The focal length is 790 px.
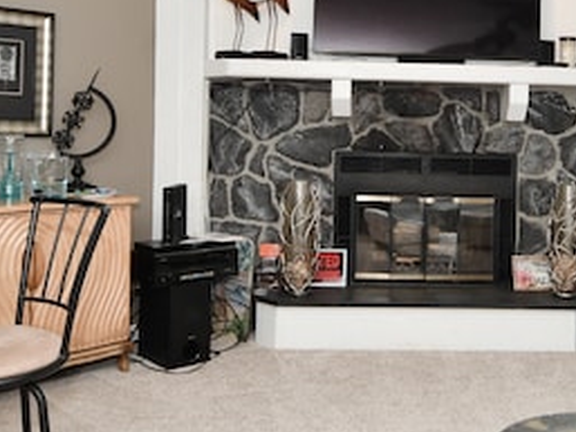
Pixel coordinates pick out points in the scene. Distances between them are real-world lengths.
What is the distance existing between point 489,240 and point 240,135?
1.52 m

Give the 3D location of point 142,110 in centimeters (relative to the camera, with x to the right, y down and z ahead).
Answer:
(-75, -56, 431)

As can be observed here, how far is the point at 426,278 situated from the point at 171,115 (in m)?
1.66

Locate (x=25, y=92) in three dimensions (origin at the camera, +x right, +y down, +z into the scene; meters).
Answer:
(-1.21, -0.59, 3.89)

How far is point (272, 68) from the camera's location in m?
4.09

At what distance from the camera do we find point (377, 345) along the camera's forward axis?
409cm

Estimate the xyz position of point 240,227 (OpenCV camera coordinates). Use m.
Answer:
(-0.25, 0.05, 4.52)

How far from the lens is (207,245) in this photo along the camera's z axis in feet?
13.0

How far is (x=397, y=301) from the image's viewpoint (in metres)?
4.08

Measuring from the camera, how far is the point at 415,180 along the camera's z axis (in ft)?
14.4

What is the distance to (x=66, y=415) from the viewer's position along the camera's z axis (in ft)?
10.8

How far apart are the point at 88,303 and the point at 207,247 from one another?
581mm

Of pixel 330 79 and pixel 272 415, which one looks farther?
pixel 330 79

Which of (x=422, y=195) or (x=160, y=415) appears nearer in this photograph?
(x=160, y=415)

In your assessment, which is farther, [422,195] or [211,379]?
[422,195]

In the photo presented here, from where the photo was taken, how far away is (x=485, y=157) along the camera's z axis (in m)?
4.34

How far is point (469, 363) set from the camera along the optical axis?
3.81 meters

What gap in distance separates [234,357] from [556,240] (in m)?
1.78

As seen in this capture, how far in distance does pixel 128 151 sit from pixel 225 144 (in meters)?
0.52

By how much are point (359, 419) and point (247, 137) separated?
1880mm

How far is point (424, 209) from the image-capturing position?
4.43 metres
